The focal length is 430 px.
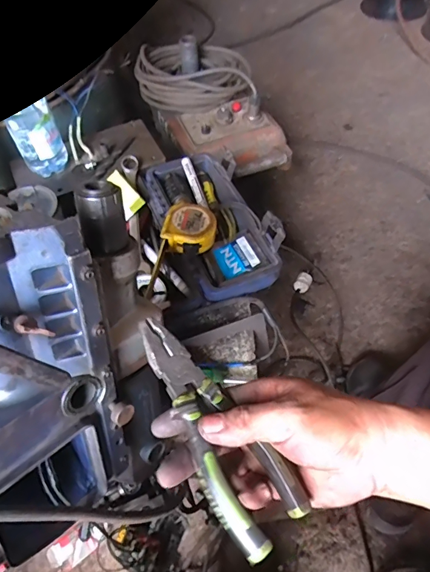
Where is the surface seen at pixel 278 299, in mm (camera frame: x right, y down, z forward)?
(146, 30, 981)

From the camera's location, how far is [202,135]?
831mm

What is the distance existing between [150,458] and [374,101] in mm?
1304

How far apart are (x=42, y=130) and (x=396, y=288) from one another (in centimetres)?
78.2

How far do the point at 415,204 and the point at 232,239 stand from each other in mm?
681

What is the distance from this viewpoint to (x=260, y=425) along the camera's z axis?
0.918 ft

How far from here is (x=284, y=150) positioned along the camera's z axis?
82.6cm

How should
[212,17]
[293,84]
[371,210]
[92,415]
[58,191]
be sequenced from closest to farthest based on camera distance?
[92,415] → [58,191] → [371,210] → [293,84] → [212,17]

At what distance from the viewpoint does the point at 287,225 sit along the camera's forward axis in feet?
3.721

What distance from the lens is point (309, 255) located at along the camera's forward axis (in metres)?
1.022

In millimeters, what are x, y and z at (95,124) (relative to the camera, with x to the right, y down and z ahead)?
(-229, -310, 822)

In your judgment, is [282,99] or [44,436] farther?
[282,99]

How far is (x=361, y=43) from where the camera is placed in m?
1.499

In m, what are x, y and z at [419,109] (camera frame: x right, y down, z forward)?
(0.631, -0.547, 1.321)

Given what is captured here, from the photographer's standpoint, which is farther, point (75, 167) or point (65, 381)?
point (75, 167)

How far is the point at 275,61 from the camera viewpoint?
1470 millimetres

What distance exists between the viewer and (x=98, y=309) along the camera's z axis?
0.319m

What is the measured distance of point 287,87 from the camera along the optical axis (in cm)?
137.4

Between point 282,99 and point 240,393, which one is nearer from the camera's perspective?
point 240,393

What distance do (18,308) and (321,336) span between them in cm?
73.9

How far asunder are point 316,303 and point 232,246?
0.409 meters

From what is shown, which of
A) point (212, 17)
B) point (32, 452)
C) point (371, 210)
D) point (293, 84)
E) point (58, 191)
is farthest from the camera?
point (212, 17)

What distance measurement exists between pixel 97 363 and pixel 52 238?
0.368 feet
